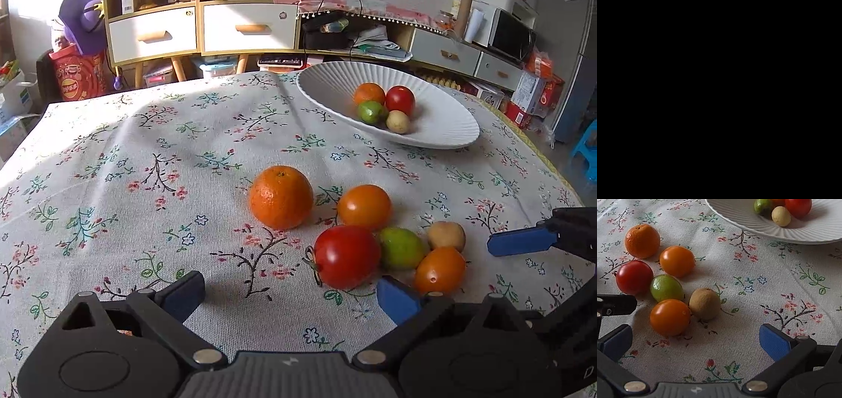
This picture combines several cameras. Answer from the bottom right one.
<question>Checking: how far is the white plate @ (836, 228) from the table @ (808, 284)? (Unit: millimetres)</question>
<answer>83 millimetres</answer>
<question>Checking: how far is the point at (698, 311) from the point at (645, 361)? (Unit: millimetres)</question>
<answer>60 millimetres</answer>
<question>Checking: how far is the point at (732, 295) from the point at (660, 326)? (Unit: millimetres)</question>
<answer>72 millimetres</answer>
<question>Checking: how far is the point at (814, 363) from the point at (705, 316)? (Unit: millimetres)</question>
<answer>98 millimetres</answer>
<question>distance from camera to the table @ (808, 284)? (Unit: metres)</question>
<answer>0.193 metres</answer>
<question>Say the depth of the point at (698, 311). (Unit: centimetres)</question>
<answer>16.2 centimetres</answer>
